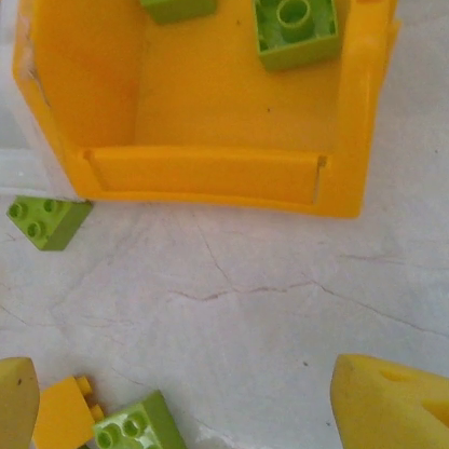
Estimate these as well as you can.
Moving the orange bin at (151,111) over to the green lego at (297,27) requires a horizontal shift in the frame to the right.
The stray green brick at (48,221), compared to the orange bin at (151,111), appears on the left side in the image.
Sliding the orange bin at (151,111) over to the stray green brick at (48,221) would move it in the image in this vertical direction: down.
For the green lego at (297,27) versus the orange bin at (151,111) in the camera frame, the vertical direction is up.
